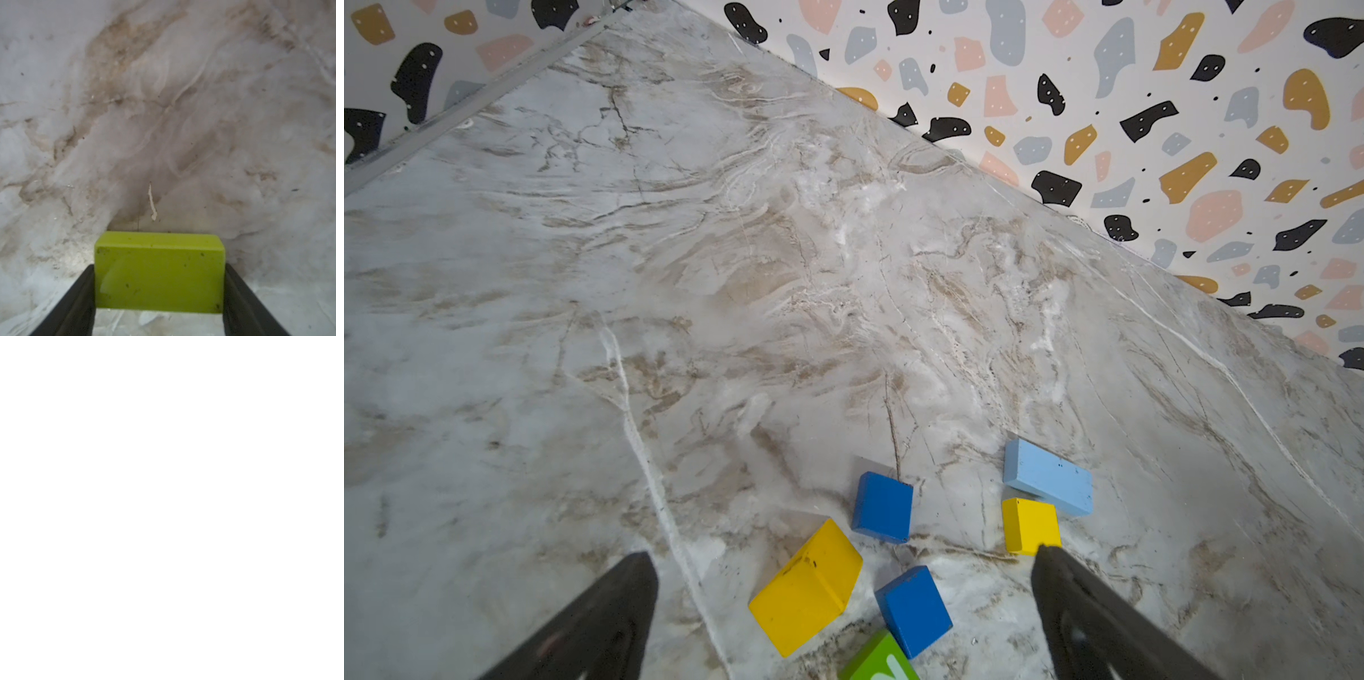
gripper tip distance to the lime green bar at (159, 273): 1.1 centimetres
